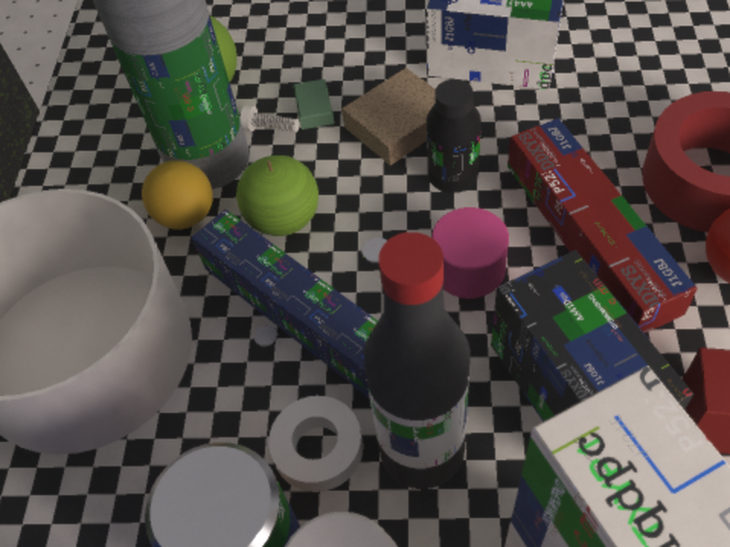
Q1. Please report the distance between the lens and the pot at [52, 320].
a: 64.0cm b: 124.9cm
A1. a

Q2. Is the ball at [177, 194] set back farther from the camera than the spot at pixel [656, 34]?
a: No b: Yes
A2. a

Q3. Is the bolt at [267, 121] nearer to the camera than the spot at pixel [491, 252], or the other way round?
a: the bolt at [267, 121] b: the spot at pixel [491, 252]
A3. b

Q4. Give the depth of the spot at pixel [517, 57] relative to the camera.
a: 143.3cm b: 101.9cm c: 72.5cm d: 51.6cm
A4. c

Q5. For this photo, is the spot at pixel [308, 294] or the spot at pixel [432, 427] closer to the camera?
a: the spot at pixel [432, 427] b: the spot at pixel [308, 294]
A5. a

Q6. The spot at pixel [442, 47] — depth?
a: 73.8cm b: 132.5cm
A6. a

